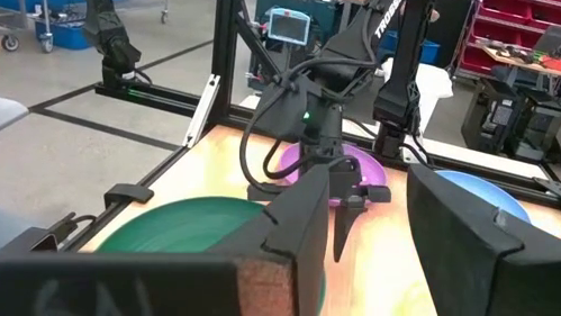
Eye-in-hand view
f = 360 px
Is the dark green plate @ column 192, row 218 positioned less than 580 millimeters from the arm's fingertips?
a: Yes
b: No
a
